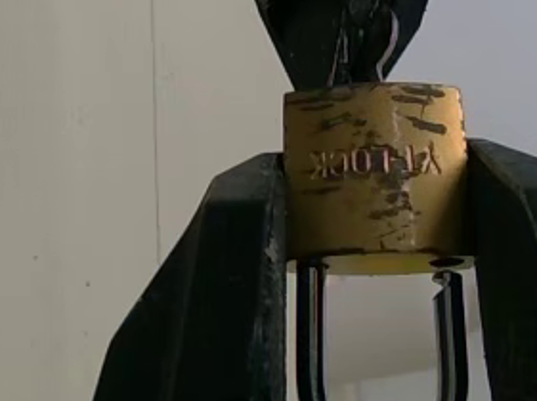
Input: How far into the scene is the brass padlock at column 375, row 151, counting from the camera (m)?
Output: 0.094
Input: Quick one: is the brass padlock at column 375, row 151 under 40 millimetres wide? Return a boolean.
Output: true
